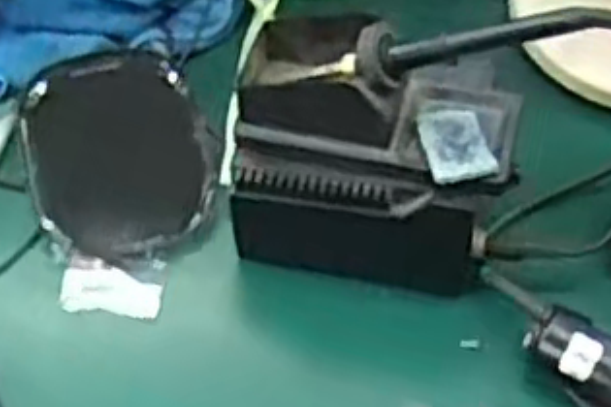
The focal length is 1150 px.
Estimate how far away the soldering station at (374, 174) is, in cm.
66.6
